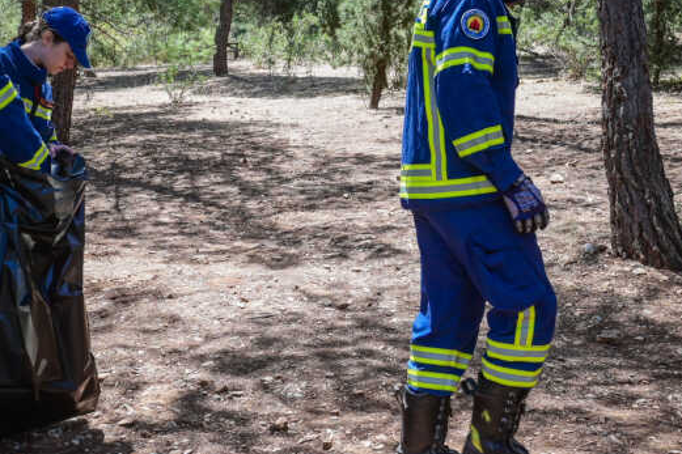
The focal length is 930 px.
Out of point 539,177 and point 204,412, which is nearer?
point 204,412

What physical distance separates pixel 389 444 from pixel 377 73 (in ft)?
42.9

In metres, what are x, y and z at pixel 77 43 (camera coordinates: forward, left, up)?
(4.29, 1.23, 0.86)

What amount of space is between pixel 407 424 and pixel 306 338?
1.93m

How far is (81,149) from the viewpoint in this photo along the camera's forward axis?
44.5 feet

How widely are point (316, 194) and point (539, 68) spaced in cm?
1667

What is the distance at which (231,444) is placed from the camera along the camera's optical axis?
4068mm

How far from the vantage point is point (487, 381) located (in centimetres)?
345

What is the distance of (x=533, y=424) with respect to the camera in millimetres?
4195

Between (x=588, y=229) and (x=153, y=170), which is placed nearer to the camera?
(x=588, y=229)

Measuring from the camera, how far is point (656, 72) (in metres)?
16.2

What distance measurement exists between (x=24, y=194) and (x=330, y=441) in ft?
5.57

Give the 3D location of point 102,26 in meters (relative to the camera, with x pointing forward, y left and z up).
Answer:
(14.17, 3.70, 3.10)

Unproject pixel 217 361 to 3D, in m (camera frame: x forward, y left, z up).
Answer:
(5.07, 0.67, -0.73)

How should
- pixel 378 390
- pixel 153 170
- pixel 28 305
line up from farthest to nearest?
pixel 153 170 → pixel 378 390 → pixel 28 305

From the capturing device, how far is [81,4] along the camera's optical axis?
14.6m

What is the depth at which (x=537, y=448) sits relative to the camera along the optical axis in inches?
156

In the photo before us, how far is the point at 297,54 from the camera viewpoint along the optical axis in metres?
27.4

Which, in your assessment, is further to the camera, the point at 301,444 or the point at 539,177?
the point at 539,177

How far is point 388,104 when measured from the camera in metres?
17.5

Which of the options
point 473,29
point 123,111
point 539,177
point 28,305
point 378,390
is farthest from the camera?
point 123,111

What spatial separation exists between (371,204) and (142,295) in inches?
120

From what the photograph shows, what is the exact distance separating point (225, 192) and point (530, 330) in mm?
7045
